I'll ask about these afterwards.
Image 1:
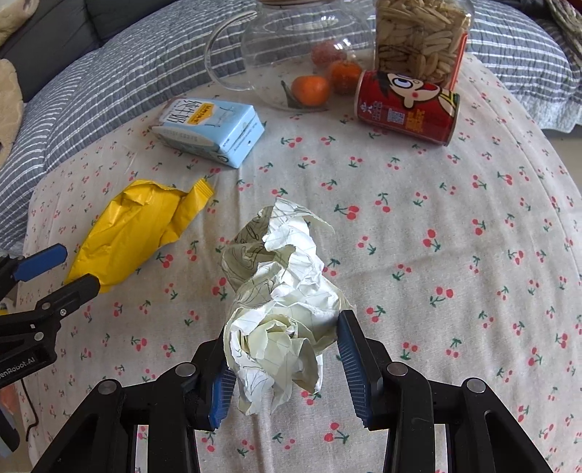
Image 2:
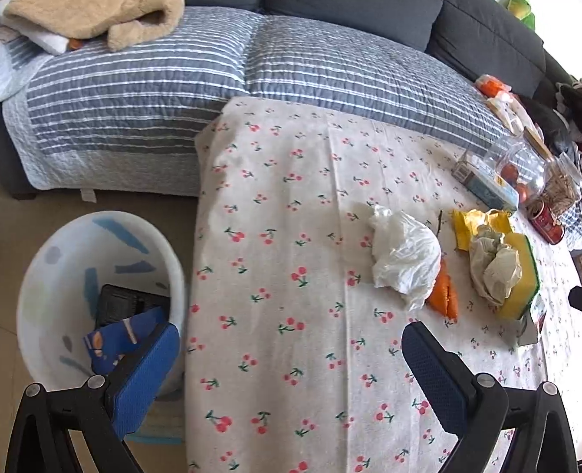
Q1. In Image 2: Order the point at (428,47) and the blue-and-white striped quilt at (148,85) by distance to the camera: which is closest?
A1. The blue-and-white striped quilt at (148,85).

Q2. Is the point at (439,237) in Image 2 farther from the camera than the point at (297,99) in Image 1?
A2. Yes.

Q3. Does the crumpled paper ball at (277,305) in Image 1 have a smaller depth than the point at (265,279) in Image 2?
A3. Yes.

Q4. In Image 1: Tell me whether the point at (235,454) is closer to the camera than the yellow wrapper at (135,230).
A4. Yes.

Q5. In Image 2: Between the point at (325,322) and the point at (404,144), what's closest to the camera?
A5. The point at (325,322).

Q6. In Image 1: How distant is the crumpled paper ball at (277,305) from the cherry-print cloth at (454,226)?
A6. 15.2 centimeters.

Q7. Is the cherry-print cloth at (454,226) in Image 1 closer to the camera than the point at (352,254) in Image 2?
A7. Yes.

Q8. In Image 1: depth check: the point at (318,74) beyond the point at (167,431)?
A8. Yes.

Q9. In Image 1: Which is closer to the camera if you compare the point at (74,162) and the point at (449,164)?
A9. The point at (449,164).

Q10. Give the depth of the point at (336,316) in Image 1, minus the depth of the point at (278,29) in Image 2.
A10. -36.0 centimeters.

